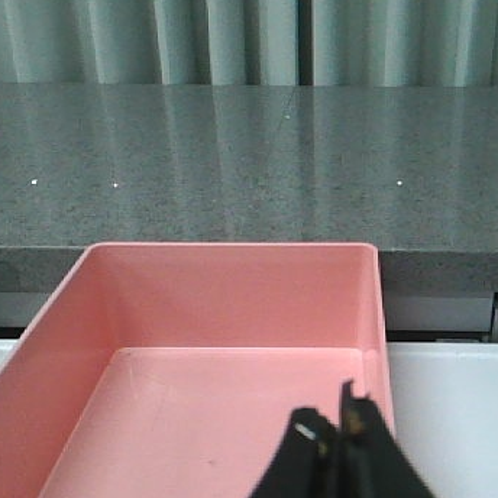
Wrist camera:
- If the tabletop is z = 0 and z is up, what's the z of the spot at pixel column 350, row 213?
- 8.8 centimeters
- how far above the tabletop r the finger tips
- 27.6 centimeters
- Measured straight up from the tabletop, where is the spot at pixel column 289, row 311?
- 4.0 centimeters
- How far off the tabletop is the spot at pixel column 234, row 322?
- 2.8 centimeters
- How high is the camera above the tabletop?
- 35.8 centimeters
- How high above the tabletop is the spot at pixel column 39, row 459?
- 2.4 centimeters
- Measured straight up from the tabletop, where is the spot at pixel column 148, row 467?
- 0.0 centimeters
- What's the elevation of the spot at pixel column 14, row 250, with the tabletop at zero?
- 8.9 centimeters
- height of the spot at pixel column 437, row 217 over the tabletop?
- 8.8 centimeters
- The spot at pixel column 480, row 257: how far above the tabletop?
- 8.5 centimeters
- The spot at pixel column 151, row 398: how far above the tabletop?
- 0.0 centimeters
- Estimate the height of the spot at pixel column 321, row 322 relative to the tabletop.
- 2.9 centimeters
